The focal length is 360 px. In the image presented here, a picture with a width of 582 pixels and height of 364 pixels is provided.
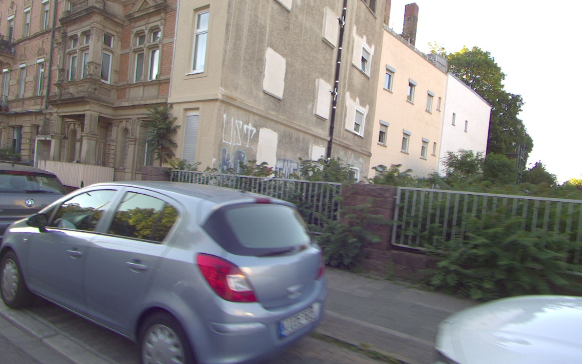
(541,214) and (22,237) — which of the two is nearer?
(22,237)

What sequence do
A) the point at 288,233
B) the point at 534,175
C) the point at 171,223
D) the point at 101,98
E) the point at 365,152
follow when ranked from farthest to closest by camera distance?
the point at 534,175 > the point at 365,152 > the point at 101,98 > the point at 288,233 > the point at 171,223

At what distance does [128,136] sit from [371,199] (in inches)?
534

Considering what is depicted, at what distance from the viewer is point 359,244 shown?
6586 millimetres

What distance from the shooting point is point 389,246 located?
6.67 meters

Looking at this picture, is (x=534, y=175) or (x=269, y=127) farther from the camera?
(x=534, y=175)

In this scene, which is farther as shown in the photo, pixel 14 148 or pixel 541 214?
pixel 14 148

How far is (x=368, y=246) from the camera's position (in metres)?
6.74

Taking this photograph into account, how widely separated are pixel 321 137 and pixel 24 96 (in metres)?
19.4

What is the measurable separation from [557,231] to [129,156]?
611 inches

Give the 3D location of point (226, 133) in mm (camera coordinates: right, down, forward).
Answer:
(-2356, -1695, 13403)

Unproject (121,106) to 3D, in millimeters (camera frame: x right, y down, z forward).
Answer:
(-7557, -3222, 16447)

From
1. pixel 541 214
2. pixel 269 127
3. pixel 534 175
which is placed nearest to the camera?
pixel 541 214

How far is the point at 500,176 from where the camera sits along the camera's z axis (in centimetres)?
2305

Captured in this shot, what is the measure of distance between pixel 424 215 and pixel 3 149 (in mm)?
29786

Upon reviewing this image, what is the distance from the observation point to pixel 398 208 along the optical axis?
22.0ft

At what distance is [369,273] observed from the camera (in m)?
6.67

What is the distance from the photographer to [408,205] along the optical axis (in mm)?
6861

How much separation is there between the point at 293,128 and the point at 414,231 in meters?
10.9

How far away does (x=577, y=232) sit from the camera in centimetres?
538

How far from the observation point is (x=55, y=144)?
1800 cm

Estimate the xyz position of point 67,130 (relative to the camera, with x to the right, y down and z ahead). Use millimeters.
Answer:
(-12074, -2642, 19961)

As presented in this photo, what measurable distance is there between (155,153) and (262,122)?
14.8ft
